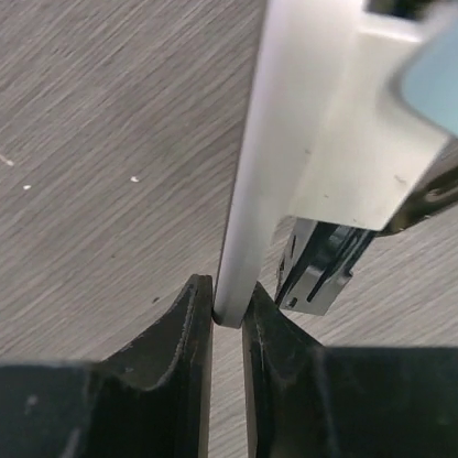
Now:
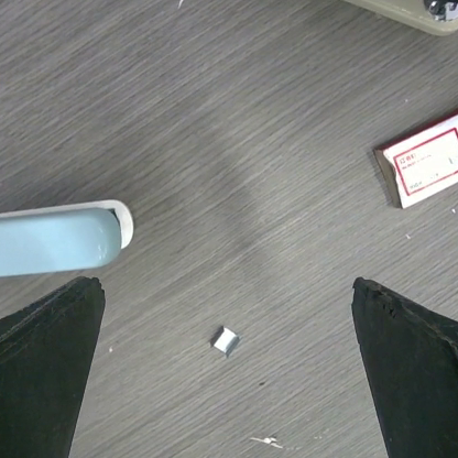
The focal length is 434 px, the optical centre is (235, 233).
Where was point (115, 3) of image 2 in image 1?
out of view
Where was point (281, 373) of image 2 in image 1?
hidden
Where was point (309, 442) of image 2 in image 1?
out of view
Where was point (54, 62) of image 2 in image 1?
out of view
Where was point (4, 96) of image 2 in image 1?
[45, 3]
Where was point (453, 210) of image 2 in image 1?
out of view
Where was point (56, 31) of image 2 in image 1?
out of view
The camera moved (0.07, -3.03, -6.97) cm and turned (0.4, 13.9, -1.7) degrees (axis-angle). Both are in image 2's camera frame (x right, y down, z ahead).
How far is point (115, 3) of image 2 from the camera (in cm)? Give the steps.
Same point in image 1: out of view, so can't triangulate
Estimated depth ≈ 23.7 cm
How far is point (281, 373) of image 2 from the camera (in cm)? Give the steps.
Same point in image 1: hidden, so can't triangulate
Estimated depth ≈ 28.8 cm
